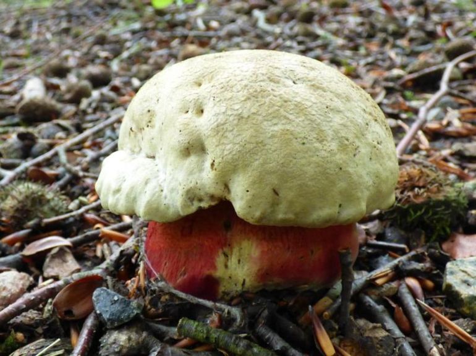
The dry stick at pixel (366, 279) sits three hundred two millimetres from the camera.
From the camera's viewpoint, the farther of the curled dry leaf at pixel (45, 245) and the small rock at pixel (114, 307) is the curled dry leaf.
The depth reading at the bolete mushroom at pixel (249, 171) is two hundred forty-four millimetres.
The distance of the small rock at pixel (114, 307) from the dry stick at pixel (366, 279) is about one hundred fourteen millimetres.
